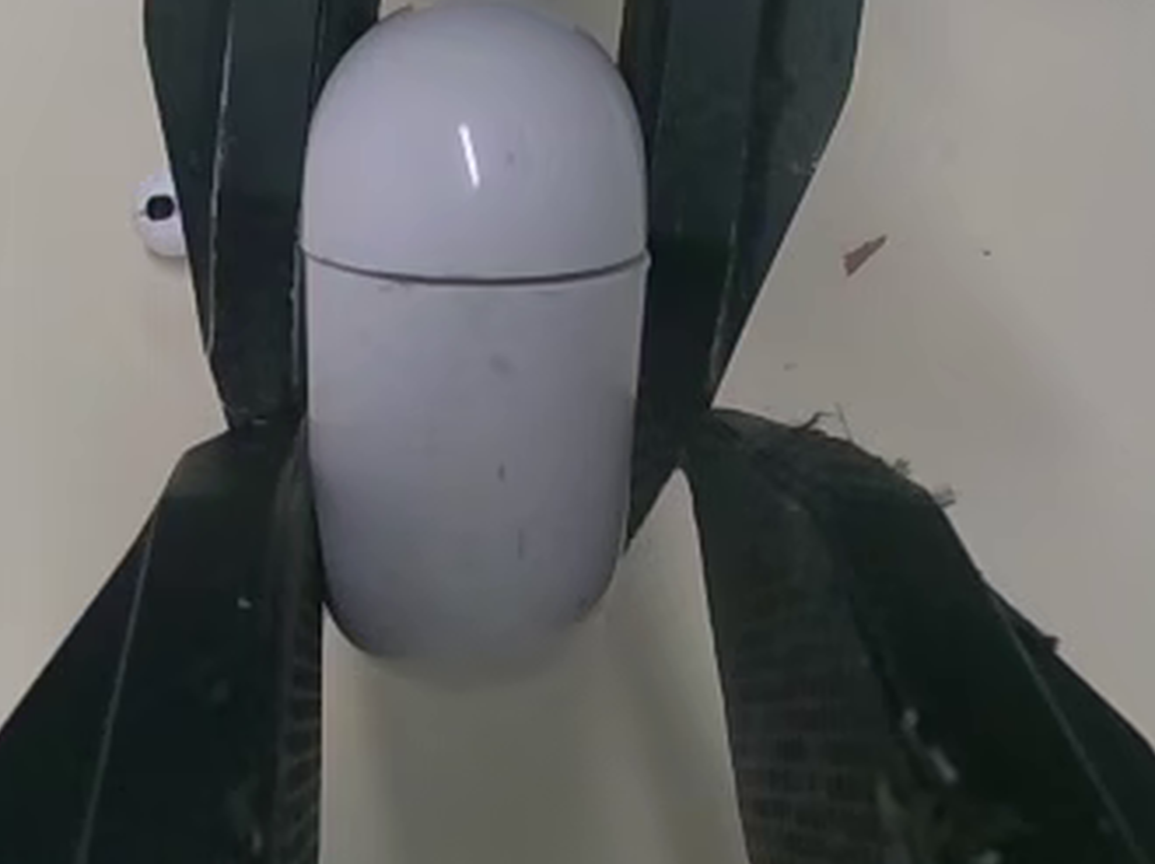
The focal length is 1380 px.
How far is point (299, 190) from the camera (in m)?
0.098
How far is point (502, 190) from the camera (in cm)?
8.2
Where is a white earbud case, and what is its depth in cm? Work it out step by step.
Pixel: (474, 383)
Endpoints: (306, 330), (642, 330)
Size in pixels = 642 − 306 = 336 px
Physical size ≈ 2.1 cm
Depth = focal length × physical size / size in pixels = 1380 × 2.1 / 336 = 8.6 cm
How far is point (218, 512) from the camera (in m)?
0.073
